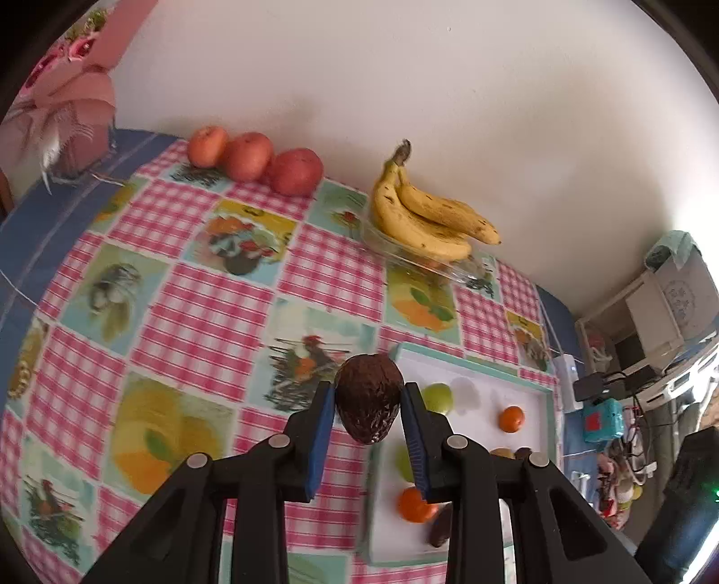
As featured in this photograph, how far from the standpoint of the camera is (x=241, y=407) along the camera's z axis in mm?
214

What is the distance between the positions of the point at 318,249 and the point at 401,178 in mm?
138

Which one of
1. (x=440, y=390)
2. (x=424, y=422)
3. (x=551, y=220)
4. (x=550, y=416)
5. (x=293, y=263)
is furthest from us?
(x=551, y=220)

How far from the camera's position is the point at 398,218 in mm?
306

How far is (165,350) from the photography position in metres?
0.204

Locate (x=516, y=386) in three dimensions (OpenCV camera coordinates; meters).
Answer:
(0.214, 0.099, 0.338)

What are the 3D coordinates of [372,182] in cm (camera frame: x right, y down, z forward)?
(1.4, -22.0, 41.6)

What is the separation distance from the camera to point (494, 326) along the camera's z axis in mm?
393

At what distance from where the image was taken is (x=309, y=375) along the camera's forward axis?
25.5 cm

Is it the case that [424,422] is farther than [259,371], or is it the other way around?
[259,371]

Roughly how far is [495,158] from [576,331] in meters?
0.525

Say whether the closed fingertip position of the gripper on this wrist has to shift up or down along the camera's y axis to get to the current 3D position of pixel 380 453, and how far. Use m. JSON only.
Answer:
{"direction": "down", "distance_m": 0.083}

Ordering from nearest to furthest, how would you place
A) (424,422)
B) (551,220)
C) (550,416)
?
(424,422) < (550,416) < (551,220)

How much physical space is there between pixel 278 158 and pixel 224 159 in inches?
3.16

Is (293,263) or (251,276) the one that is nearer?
(251,276)

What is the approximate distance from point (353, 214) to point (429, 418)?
0.362 metres

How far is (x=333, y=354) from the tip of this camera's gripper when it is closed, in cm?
14.7

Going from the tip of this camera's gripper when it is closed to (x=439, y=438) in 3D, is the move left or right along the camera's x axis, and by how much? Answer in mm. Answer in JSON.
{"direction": "right", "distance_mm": 23}

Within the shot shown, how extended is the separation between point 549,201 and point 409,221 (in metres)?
0.304

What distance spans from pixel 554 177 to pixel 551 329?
11.93 inches

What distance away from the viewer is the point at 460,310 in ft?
1.237

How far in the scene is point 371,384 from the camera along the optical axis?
116mm

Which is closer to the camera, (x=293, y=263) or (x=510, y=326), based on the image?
(x=293, y=263)

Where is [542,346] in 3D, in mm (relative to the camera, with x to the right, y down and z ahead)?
(337, 57, 441)

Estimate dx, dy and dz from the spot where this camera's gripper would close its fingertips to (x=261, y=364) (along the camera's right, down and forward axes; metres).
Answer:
(-0.095, 0.009, 0.109)

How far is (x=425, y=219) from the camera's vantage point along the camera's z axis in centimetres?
36.0

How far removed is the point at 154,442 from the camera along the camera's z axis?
0.164 m
